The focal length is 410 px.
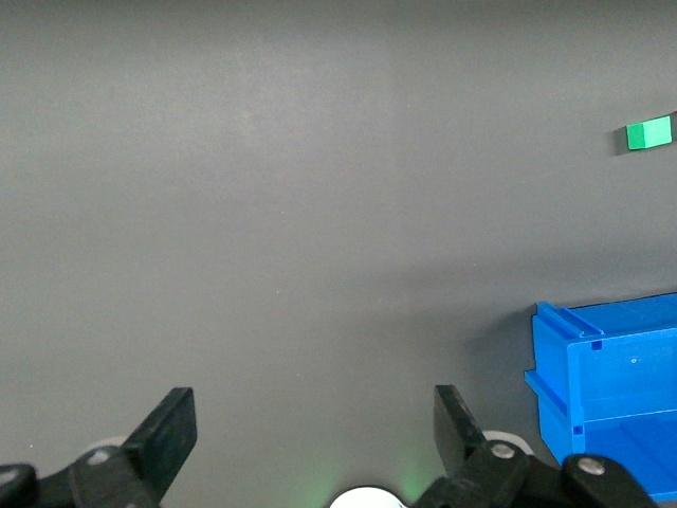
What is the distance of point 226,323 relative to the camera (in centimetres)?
65.4

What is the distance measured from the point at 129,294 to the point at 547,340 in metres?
0.640

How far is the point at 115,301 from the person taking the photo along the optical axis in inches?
25.57

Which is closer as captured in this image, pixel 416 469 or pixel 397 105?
pixel 397 105

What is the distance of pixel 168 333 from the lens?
659 millimetres

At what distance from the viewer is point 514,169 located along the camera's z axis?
598 mm

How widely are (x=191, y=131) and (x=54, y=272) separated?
1.040 feet

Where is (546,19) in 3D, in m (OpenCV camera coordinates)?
(0.280, -0.327, 0.556)

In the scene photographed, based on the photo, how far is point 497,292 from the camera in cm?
63.5

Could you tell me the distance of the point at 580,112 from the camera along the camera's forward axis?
580mm

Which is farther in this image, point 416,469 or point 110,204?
point 416,469

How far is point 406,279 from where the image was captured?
0.634 metres

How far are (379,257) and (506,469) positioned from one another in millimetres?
533

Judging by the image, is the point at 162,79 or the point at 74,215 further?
the point at 74,215

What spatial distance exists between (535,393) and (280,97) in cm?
61.2

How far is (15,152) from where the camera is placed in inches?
23.84

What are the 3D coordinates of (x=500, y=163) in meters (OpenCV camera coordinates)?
(0.232, -0.139, 0.597)
